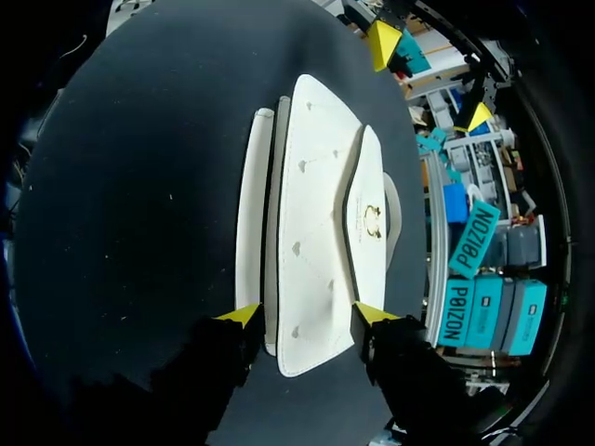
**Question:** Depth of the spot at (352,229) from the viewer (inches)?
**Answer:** Roughly 5.1 in from the viewpoint.

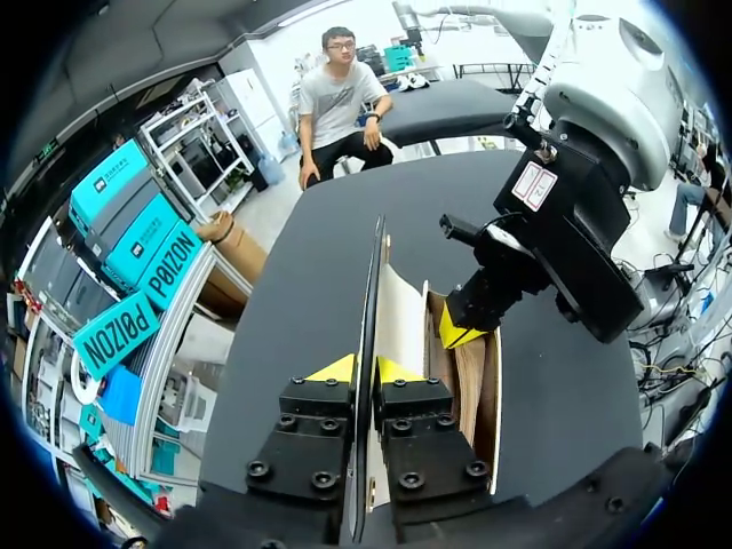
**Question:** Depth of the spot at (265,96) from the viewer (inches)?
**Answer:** Roughly 136.7 in from the viewpoint.

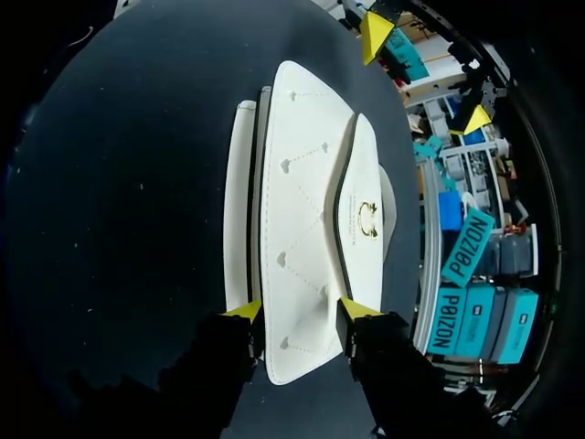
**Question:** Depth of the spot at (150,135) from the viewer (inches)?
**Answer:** Roughly 3.4 in from the viewpoint.

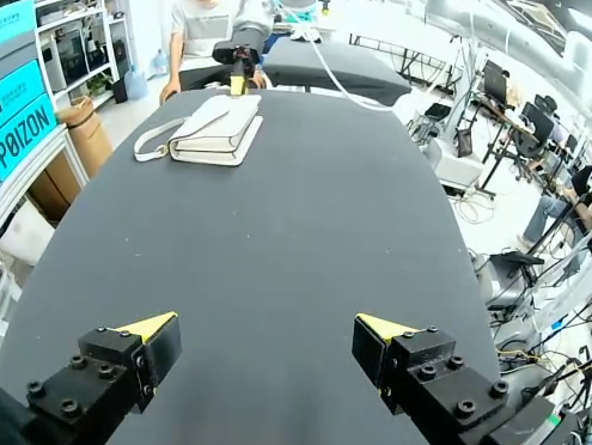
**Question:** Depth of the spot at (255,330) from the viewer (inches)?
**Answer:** Roughly 9.7 in from the viewpoint.

